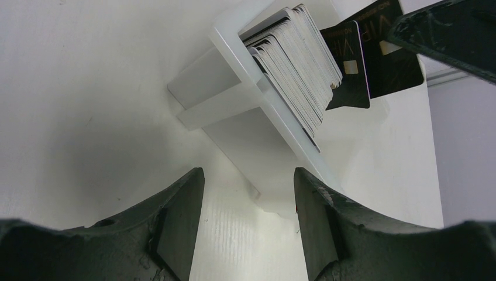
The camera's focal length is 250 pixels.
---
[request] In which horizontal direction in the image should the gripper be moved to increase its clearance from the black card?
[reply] Left
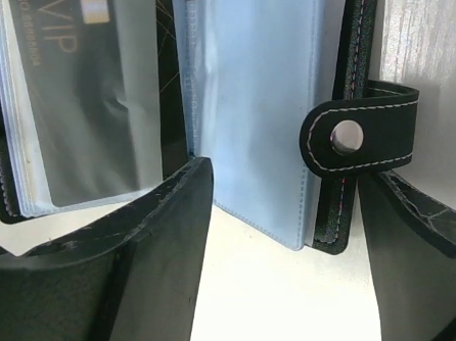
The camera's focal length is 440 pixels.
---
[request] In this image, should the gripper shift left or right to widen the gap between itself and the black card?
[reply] Right
